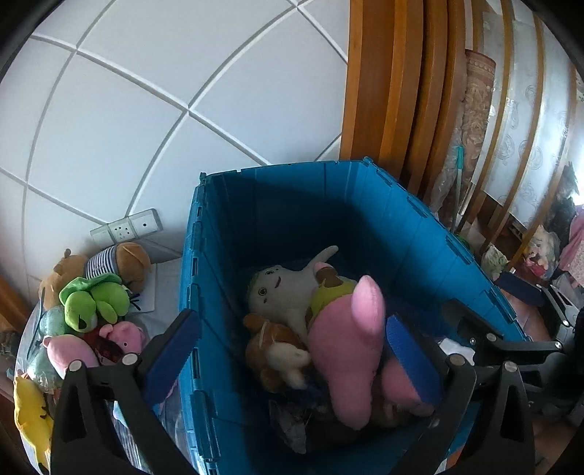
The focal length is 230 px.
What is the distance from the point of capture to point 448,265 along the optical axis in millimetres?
300

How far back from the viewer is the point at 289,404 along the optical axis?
0.32 metres

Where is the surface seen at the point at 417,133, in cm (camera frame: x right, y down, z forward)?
(42.2, -37.8, 59.7)

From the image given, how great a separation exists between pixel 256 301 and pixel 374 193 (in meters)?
0.36

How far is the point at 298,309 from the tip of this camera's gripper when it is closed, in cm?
32.2

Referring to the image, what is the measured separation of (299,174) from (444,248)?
349 mm

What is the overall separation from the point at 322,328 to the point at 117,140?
639mm

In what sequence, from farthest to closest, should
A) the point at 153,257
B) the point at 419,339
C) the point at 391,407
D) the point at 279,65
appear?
the point at 153,257, the point at 279,65, the point at 391,407, the point at 419,339

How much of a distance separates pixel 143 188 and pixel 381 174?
0.62 metres

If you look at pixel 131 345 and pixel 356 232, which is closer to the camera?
pixel 131 345

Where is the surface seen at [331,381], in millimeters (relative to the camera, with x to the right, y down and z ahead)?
(57, 189, 271)

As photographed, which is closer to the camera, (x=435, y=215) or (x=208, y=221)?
(x=208, y=221)

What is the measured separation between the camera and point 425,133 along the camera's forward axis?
1.919ft

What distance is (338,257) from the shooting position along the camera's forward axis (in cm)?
65.6

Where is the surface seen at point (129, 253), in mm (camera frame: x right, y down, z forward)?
(-456, 19, 516)

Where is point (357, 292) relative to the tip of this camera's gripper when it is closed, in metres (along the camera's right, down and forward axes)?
(0.083, 0.022, 0.136)

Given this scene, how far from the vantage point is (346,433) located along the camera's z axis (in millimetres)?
277

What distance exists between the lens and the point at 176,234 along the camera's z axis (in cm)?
66.1

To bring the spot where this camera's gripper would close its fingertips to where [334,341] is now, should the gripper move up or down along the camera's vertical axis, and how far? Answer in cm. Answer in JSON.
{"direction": "down", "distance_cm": 9.2}

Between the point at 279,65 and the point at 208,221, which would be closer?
the point at 208,221

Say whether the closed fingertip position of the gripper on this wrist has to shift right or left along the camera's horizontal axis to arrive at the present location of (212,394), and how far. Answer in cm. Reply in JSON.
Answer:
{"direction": "left", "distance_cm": 6.9}

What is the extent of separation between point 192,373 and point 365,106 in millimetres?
669

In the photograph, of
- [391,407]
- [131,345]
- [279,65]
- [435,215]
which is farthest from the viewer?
[435,215]

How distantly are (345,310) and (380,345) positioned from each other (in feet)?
0.23

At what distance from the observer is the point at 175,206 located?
0.60 metres

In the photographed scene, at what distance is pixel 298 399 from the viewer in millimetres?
317

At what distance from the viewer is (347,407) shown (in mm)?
239
